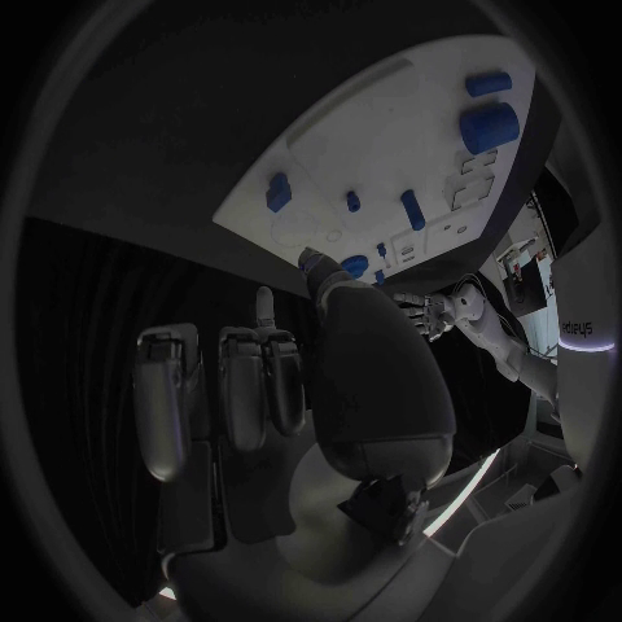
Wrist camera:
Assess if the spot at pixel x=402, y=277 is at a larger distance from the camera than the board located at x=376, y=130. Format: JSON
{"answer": true}

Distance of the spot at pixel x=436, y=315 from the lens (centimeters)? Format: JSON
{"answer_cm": 40.0}

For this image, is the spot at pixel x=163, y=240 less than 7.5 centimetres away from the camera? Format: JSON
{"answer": false}

